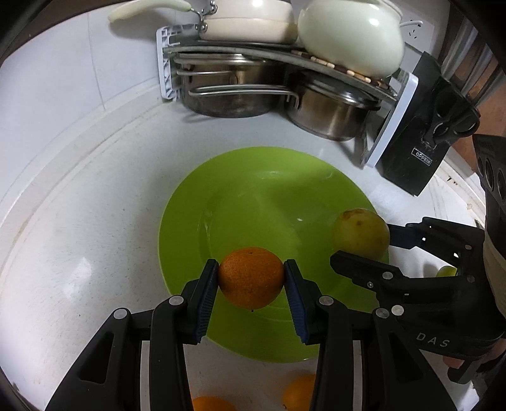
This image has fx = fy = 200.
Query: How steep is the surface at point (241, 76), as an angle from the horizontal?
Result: 87 deg
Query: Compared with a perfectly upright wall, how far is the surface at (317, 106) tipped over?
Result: 5 deg
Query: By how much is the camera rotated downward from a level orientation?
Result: 53 deg
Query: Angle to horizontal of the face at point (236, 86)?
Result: 12 deg
